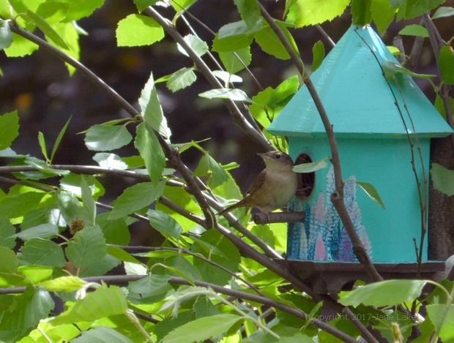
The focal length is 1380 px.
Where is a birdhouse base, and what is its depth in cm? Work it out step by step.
Pixel: (352, 273)
Edge pixels: (277, 262), (443, 270)
Size in pixels = √((443 − 277)² + (270 − 262)²) = 166 px
True size ≈ 21.5 cm
Distance from the camera = focal length × true size / size in pixels = 1380 × 21.5 / 166 = 178.7 cm
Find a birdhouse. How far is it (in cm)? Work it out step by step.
Pixel: (362, 153)
Edge pixels: (356, 261), (367, 26)
Size in pixels = √((367 − 356)² + (261 − 26)²) = 235 px
True size ≈ 31.6 cm
Distance from the camera = focal length × true size / size in pixels = 1380 × 31.6 / 235 = 185.6 cm
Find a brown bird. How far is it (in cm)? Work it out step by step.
Pixel: (270, 184)
Edge pixels: (222, 213), (291, 160)
Size in pixels = √((291 − 222)² + (213 − 160)²) = 87 px
True size ≈ 12.7 cm
Distance from the camera = focal length × true size / size in pixels = 1380 × 12.7 / 87 = 201.4 cm
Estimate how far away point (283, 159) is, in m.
1.986
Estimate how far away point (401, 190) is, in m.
1.850
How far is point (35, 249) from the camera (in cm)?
148.1
